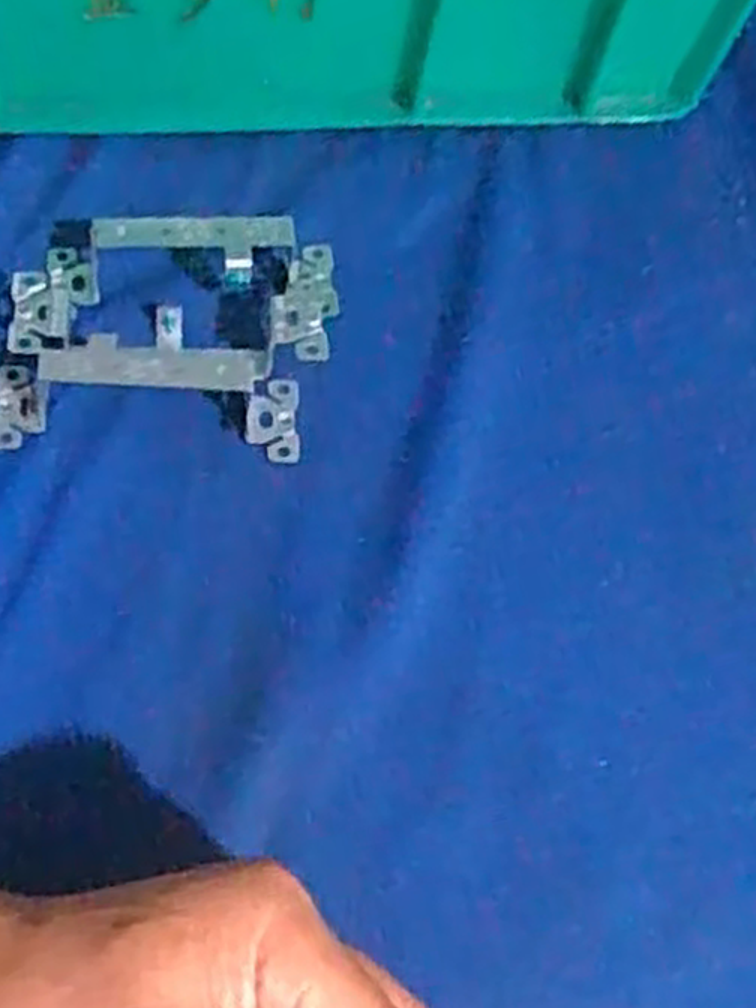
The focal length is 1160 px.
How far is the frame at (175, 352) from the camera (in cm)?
40.4
